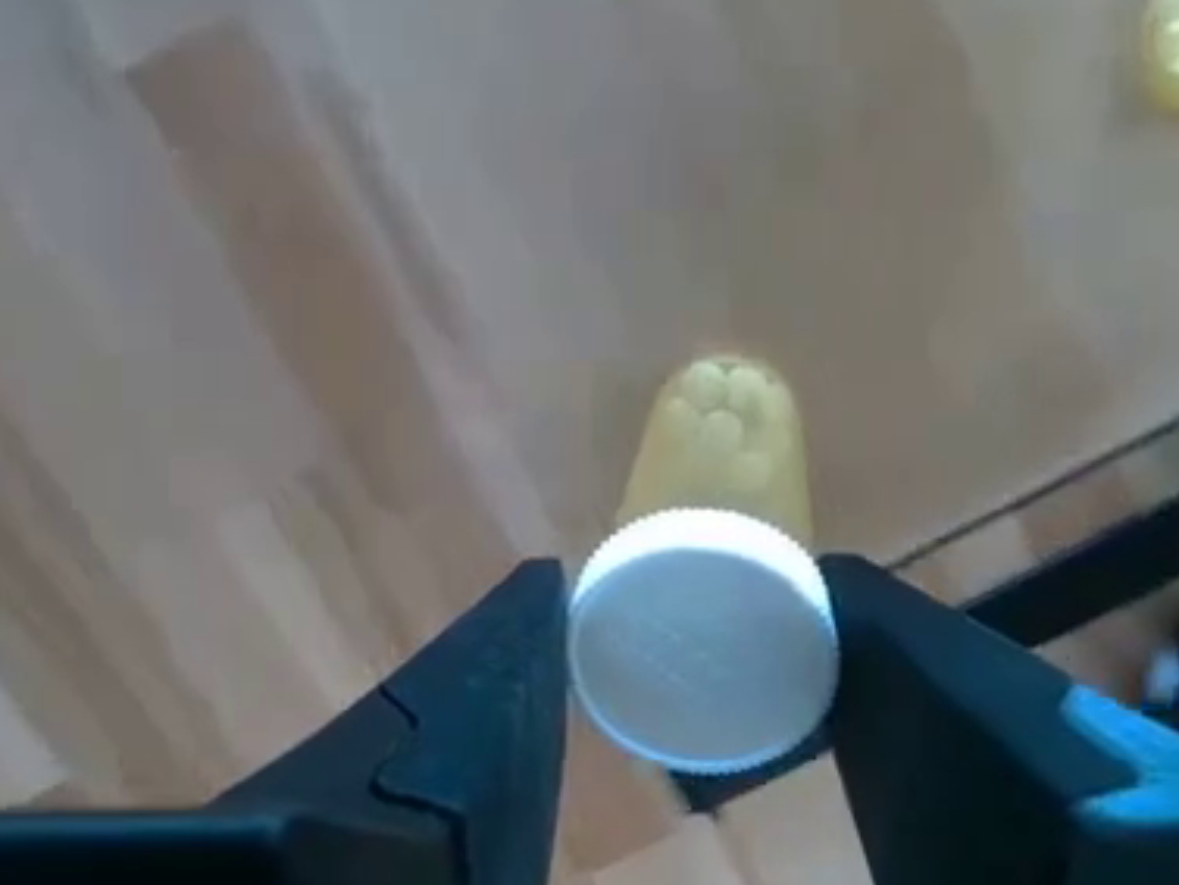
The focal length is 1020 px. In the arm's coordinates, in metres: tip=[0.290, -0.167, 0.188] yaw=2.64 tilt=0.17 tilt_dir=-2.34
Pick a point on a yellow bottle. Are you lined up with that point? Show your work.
Yellow bottle: at (705, 595)
Going straight down, the gripper lands at: (706, 599)
Offset right in the picture: about -0.002 m
Offset up in the picture: about 0.007 m
Picture right, in the arm's axes = (cos(yaw), sin(yaw)) = (cos(2.64), sin(2.64)) = (-0.877, 0.481)
Picture up, in the arm's axes = (-sin(yaw), cos(yaw)) = (-0.481, -0.877)
Move = offset right * picture right + offset up * picture up = -0.002 * (-0.877, 0.481) + 0.007 * (-0.481, -0.877) = (-0.002, -0.007) m
Target = tip + move = (0.290, -0.167) + (-0.002, -0.007) = (0.288, -0.174) m
Length of the move = sqrt((-0.002)^2 + (-0.007)^2) = 0.007 m
Lined up (within 0.02 m)? 0.007 < 0.02, so yes
